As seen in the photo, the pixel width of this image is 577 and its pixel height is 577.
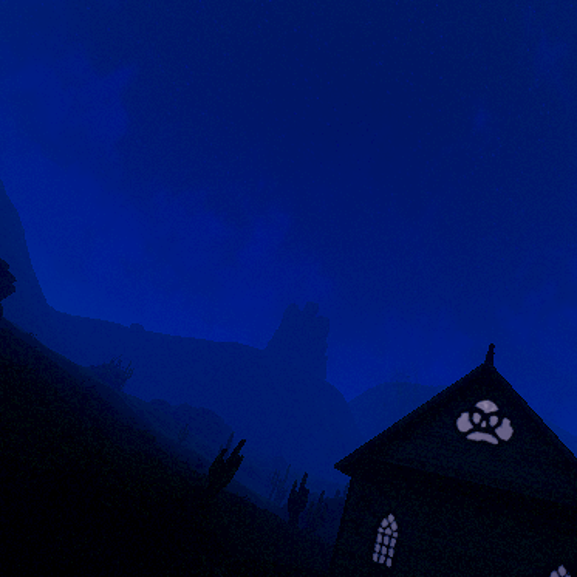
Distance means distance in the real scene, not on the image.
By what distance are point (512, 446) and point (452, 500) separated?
307 centimetres

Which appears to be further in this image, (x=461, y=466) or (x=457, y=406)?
(x=457, y=406)

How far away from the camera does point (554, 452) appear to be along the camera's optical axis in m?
18.0

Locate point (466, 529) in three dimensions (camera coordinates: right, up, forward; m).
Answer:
(6.49, -8.77, 18.20)

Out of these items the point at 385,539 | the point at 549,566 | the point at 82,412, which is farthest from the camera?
the point at 82,412

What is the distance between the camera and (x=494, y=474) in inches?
734

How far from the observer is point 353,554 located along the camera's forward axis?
64.9ft

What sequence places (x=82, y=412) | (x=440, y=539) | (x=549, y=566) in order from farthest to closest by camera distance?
1. (x=82, y=412)
2. (x=440, y=539)
3. (x=549, y=566)

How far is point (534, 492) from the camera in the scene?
17.7 metres

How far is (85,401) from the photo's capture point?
35.1 meters

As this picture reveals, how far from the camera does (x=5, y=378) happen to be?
21.6 metres

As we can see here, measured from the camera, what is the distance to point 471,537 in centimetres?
1799

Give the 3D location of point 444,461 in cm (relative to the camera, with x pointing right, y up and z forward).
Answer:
(621, -685, 1978)

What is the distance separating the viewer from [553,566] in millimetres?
16370

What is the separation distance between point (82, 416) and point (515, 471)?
2172 cm

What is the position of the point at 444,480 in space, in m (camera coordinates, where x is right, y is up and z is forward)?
(6.06, -7.40, 19.30)

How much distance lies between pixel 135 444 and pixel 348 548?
625 inches

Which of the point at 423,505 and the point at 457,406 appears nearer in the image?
the point at 423,505

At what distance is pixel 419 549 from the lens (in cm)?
1865

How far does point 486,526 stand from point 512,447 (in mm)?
3004

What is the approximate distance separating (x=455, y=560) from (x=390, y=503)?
10.0ft

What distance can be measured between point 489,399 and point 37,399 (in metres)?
19.5

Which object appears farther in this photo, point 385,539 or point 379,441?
point 385,539
